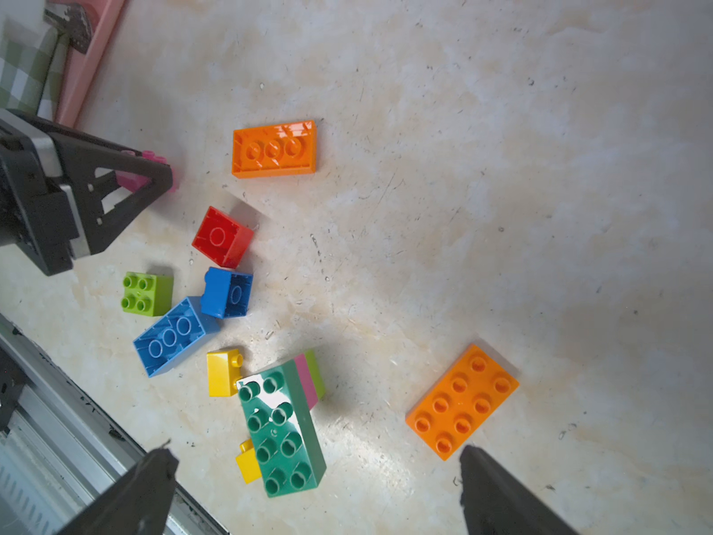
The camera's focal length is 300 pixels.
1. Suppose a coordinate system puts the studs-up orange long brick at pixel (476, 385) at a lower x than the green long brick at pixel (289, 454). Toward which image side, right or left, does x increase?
Left.
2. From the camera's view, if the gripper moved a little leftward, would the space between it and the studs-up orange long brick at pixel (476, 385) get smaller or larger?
Larger.
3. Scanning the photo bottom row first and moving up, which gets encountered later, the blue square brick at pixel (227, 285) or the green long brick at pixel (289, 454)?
The blue square brick.
